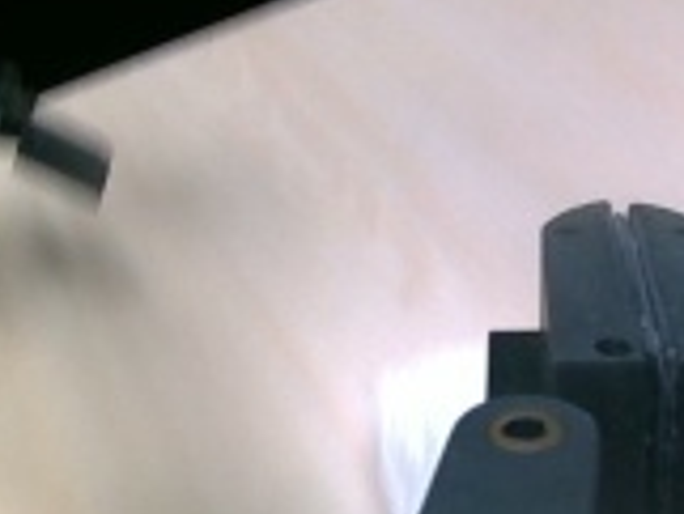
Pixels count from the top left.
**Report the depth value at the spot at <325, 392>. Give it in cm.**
It's about 35.2cm away.

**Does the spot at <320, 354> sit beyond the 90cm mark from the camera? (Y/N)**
N

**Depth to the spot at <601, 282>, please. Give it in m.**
I'd say 0.089m.

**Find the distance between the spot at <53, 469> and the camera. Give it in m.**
0.364m from the camera.

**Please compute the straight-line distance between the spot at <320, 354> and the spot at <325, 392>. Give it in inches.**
The distance is about 0.8in.

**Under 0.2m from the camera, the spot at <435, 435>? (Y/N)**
N

